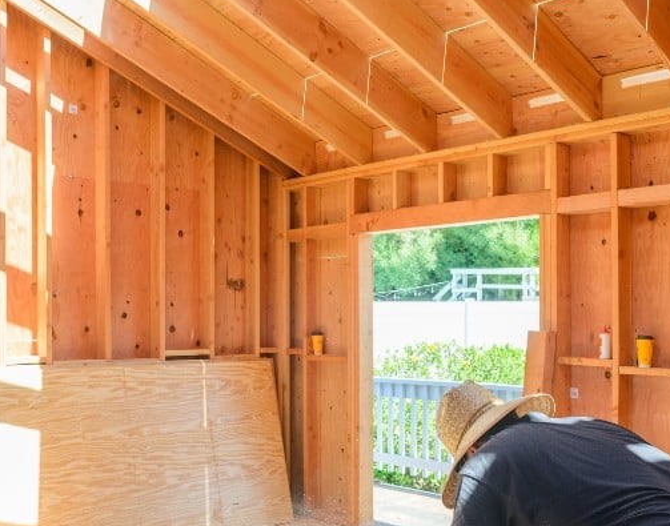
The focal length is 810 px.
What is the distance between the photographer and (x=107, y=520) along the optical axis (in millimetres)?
5782

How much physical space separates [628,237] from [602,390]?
37.9 inches

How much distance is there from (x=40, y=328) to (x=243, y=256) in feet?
6.27

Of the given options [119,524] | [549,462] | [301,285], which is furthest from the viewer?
[301,285]

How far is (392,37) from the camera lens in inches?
190

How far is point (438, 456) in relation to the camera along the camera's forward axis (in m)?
7.59

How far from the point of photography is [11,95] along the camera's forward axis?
590 cm

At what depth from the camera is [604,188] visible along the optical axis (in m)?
5.09

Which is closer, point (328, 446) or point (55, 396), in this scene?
point (55, 396)

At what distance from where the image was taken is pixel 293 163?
6910 millimetres

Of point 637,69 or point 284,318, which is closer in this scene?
point 637,69

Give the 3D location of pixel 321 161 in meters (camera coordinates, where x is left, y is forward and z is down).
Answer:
(0.11, 7.02, -0.85)

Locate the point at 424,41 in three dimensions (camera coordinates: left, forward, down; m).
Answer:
(-0.54, 5.00, -1.32)

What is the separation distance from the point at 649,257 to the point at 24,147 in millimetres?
4311

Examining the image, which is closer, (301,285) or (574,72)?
(574,72)

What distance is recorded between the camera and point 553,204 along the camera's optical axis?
5171 millimetres

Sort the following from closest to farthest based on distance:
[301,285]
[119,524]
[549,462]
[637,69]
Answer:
1. [549,462]
2. [637,69]
3. [119,524]
4. [301,285]

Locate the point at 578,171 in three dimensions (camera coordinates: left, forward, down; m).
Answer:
(-1.57, 5.25, -0.58)

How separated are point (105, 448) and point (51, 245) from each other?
1.54 m

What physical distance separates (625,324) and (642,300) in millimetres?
177

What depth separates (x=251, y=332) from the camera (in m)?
7.13

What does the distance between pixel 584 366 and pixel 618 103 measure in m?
1.64

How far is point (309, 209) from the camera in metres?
7.14
